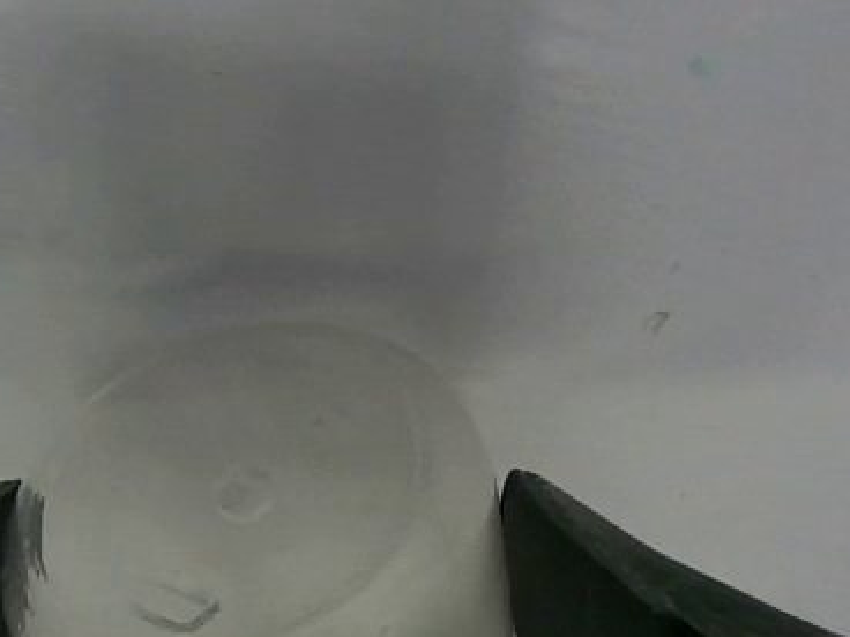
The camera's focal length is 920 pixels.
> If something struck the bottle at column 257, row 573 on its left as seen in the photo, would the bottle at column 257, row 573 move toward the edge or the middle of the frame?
the middle
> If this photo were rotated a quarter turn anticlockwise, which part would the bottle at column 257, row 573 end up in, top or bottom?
bottom
